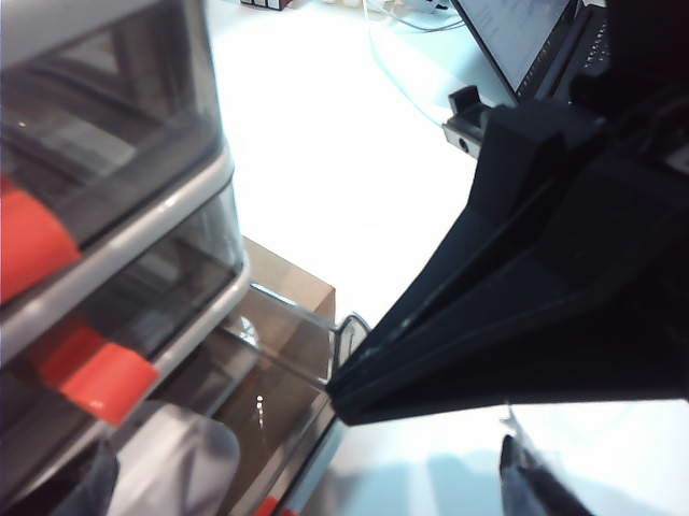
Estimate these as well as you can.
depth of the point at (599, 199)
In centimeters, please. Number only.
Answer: 9.5
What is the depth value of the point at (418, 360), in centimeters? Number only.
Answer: 10.9
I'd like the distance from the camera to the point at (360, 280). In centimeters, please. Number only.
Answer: 35.3
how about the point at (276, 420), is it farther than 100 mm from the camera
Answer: Yes.
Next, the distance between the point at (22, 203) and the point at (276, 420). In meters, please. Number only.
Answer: 0.193
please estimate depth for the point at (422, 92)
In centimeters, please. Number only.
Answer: 52.1
